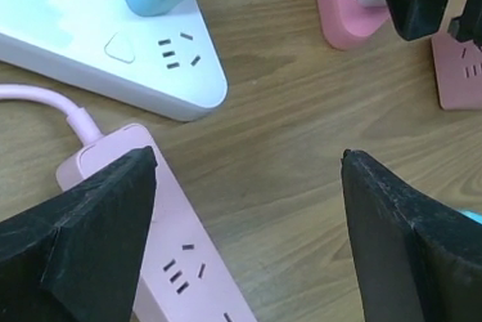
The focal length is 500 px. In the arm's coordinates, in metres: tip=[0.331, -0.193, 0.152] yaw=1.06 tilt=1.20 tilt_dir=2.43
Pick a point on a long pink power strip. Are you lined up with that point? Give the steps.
Long pink power strip: pixel (202, 302)
Spot straight below the gripper: (142, 195)
Offset right in the picture ~ 0.025 m
Offset up in the picture ~ -0.053 m
Picture right, in the arm's axes = (cos(yaw), sin(yaw)) = (cos(1.06), sin(1.06)) = (0.489, 0.872)
Picture up, in the arm's axes = (-sin(yaw), cos(yaw)) = (-0.872, 0.489)
Move = offset right * picture right + offset up * picture up = 0.025 * (0.489, 0.872) + (-0.053) * (-0.872, 0.489) = (0.058, -0.004) m
New position = tip + move = (0.331, -0.193) + (0.058, -0.004) = (0.389, -0.197) m
Length of the move = sqrt(0.058**2 + (-0.004)**2) = 0.058 m
Lined up (within 0.02 m)? 0.058 >= 0.02, so no
